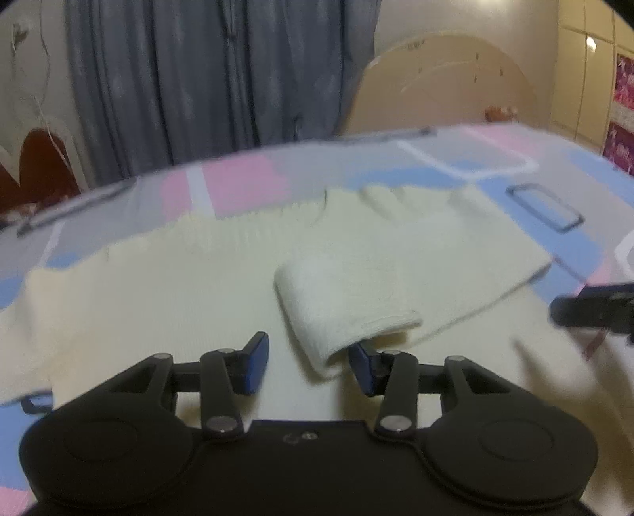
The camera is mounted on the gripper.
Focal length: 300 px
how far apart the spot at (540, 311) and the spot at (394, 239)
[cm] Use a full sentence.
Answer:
The vector from the spot at (540, 311) to the spot at (394, 239) has a length of 13.8 cm.
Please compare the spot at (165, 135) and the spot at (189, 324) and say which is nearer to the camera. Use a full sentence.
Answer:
Comparing how far the spot at (165, 135) and the spot at (189, 324) are from the camera, the nearer is the spot at (189, 324).
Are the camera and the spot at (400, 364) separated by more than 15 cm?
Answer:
No
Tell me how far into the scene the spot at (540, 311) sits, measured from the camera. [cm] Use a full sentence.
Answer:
Along the camera's viewing axis, the spot at (540, 311) is 17.4 cm out.
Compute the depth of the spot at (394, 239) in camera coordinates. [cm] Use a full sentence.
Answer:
The range from the camera to the spot at (394, 239) is 24.4 cm.
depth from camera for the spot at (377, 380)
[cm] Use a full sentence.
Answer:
Relative to the camera, the spot at (377, 380) sits at a depth of 10.4 cm.
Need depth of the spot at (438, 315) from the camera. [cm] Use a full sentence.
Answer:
The camera's distance to the spot at (438, 315) comes out to 18.1 cm.
